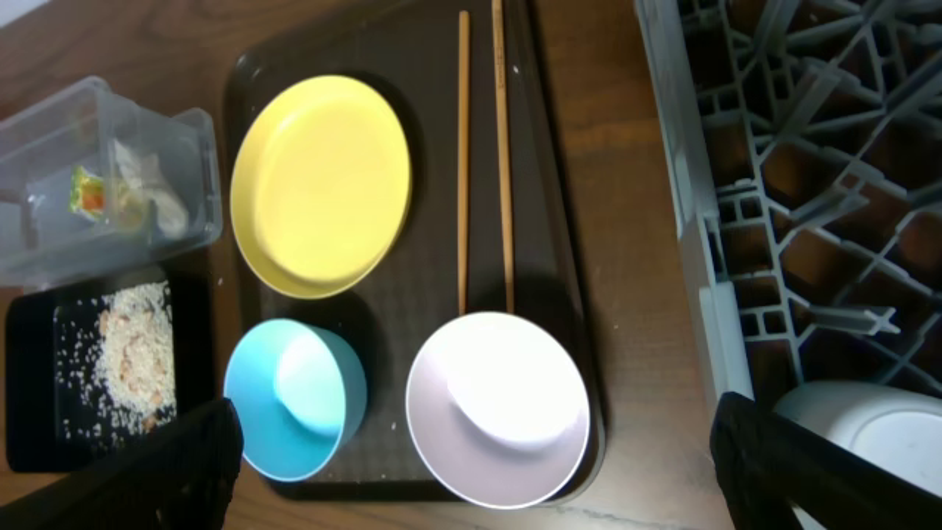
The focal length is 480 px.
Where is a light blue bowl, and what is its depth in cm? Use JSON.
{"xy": [296, 436], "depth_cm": 39.6}
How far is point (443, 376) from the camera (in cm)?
33.4
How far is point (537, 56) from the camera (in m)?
0.35
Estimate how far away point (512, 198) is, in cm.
34.4
